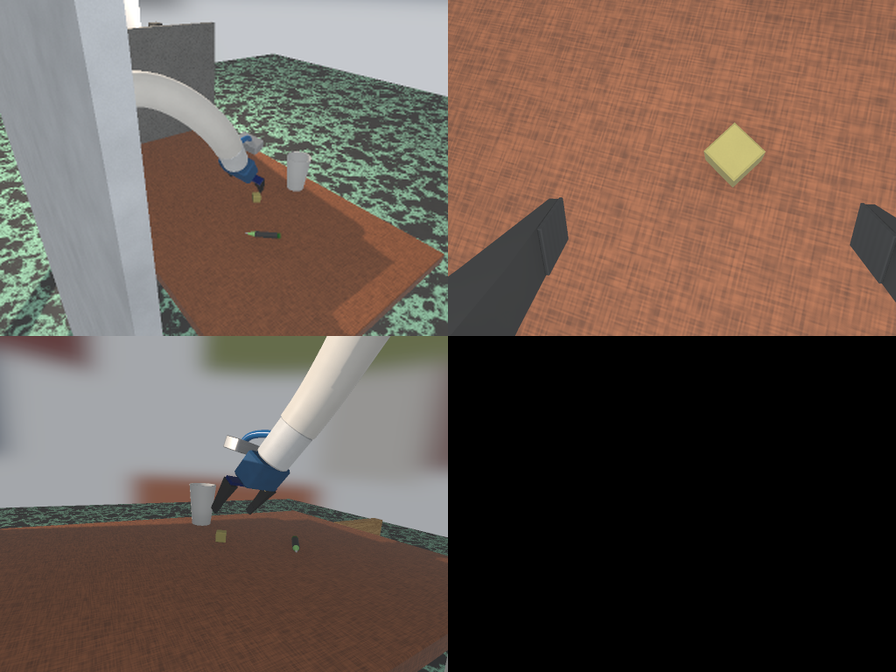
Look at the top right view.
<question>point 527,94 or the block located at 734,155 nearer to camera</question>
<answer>The block located at 734,155</answer>
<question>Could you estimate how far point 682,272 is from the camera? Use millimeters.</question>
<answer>181 millimeters</answer>
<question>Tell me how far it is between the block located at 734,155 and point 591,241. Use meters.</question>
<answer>0.094 meters</answer>
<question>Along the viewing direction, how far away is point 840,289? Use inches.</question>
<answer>6.6 inches</answer>
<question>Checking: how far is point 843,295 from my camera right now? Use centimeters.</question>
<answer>16.8 centimeters</answer>
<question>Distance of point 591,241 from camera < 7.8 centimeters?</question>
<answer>No</answer>
